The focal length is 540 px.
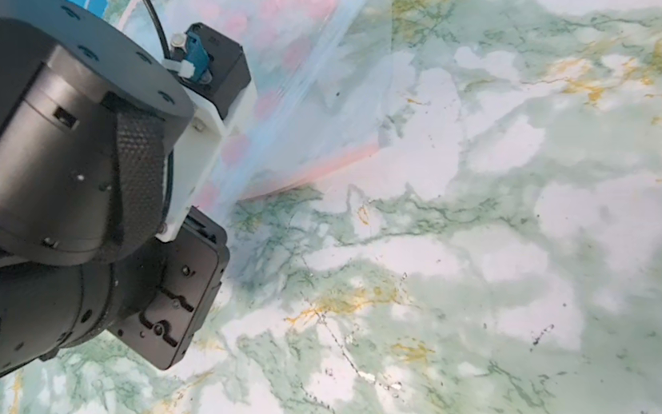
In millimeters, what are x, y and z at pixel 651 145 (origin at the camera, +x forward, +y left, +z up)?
(252, -144, 26)

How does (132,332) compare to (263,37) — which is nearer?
(132,332)

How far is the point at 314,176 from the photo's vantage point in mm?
347

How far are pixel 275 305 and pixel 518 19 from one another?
21.0 centimetres

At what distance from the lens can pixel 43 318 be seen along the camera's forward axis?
0.20 metres

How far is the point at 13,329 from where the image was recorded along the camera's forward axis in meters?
0.18

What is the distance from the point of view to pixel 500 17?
1.050 feet

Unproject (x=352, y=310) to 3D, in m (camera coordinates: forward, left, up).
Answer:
(0.298, -0.012, -0.053)

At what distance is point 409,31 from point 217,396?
0.25 m

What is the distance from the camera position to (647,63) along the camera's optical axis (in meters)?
0.27

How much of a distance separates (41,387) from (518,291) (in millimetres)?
369

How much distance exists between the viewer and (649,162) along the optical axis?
24.9 cm

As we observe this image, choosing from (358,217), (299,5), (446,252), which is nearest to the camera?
(446,252)

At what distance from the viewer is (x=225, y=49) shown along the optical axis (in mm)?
263

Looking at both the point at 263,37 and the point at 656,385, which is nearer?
the point at 656,385

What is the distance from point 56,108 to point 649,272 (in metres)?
0.23

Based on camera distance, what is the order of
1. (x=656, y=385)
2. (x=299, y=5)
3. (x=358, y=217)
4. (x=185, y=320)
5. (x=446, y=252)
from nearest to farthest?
(x=656, y=385) < (x=185, y=320) < (x=446, y=252) < (x=358, y=217) < (x=299, y=5)

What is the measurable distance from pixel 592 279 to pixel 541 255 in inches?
0.91

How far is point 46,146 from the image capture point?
0.14 meters

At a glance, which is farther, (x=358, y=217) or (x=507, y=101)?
(x=358, y=217)

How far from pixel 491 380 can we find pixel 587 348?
4.2cm

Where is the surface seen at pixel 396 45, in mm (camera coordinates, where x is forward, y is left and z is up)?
(354, -43, 99)

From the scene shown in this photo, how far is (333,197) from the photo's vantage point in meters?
0.33
